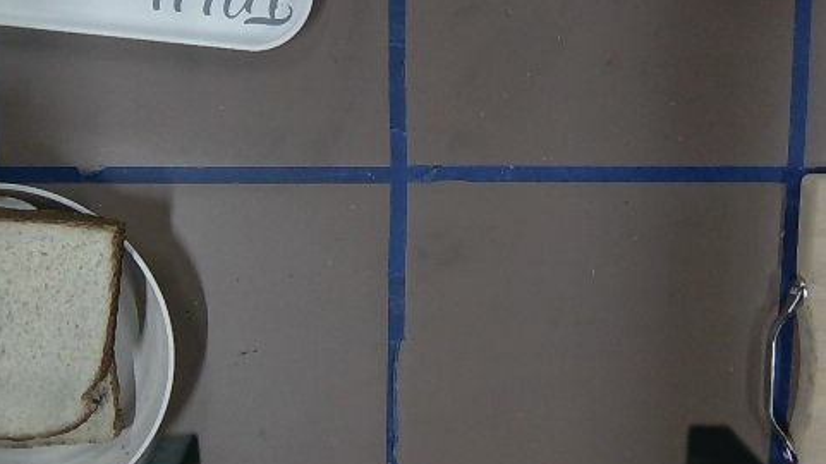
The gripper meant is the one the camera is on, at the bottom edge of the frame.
How far are the tips of the gripper jaws from the bread at 16,287?
A. 102.0 centimetres
B. 60.2 centimetres
C. 35.6 centimetres
C.
